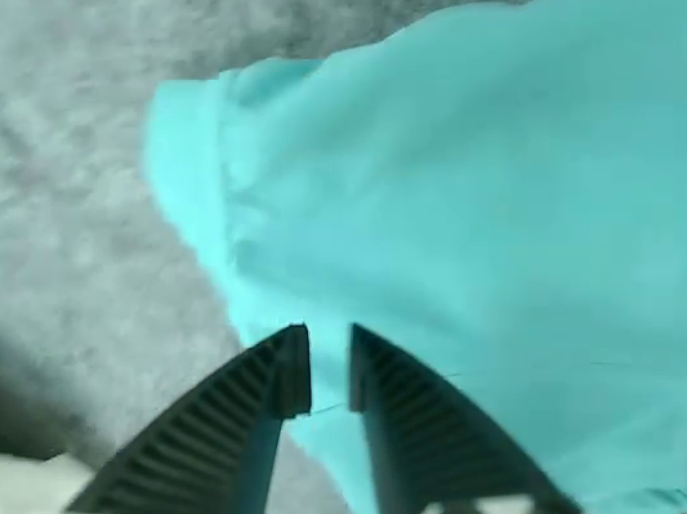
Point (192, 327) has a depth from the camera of 0.204 meters.
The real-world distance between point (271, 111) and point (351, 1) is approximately 0.039 meters.
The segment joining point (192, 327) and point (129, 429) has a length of 0.050 meters.
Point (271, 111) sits 0.169 meters from the camera.
